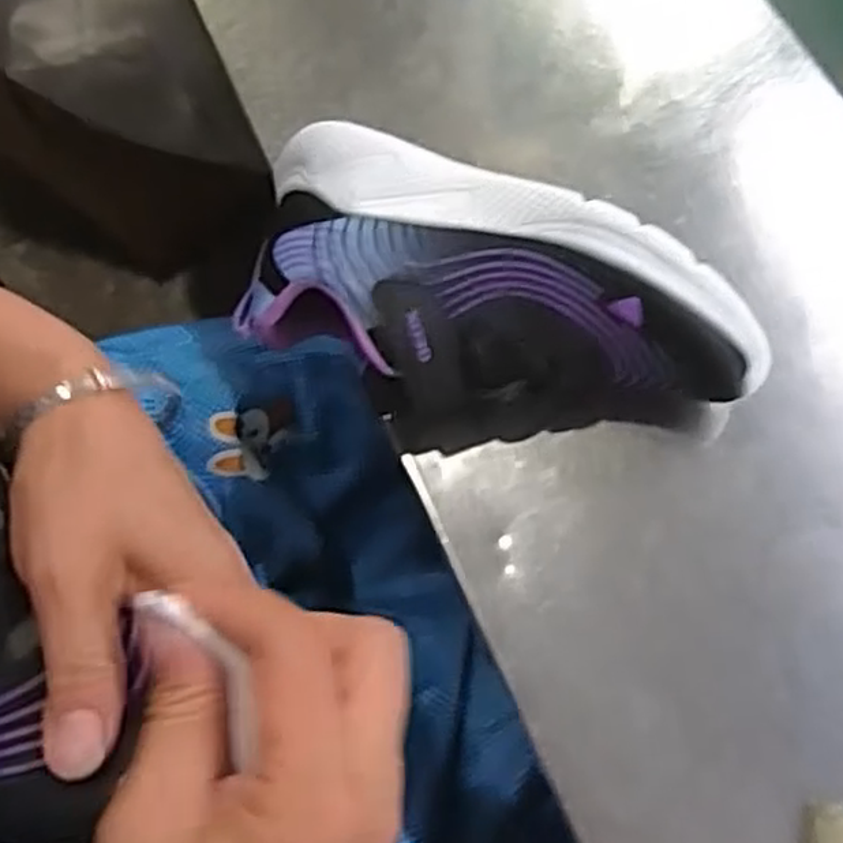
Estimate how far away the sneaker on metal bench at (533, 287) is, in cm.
37.8
